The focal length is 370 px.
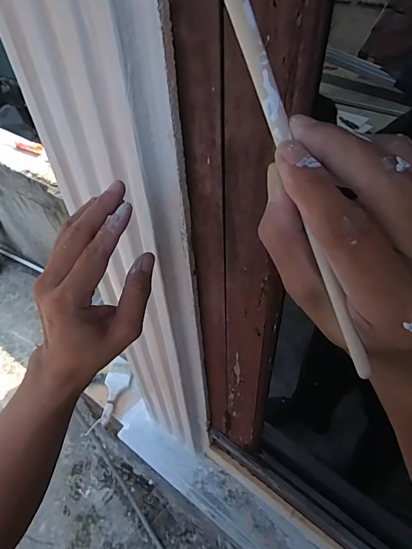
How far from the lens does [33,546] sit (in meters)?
1.314

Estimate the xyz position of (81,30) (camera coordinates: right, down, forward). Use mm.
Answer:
(-103, -201, 303)

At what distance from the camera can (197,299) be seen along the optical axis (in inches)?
19.94

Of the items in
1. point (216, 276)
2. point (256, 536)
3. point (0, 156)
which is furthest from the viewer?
point (0, 156)

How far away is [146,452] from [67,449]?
26.08 inches

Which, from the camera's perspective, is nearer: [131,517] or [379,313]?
[379,313]

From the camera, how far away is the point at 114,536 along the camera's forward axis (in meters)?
1.309

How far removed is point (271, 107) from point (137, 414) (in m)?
1.050

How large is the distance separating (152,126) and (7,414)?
11.35 inches

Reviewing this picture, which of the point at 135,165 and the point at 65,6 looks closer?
the point at 65,6

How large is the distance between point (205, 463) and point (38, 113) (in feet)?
2.854

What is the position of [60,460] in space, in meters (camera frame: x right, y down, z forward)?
(-0.586, 0.751, 1.480)

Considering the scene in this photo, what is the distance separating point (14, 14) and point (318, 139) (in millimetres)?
343

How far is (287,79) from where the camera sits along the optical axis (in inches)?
9.84

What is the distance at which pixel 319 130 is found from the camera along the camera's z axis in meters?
0.146

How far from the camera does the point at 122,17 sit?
0.276 meters

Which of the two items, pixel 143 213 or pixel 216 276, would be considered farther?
pixel 216 276

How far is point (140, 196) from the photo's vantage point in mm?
390

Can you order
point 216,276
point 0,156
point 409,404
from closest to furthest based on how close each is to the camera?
point 409,404 → point 216,276 → point 0,156

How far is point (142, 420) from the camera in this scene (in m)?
1.044

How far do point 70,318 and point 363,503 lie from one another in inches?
34.92

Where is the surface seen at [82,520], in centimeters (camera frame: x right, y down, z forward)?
(-45.4, 90.2, 134.9)

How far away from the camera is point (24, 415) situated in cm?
30.5
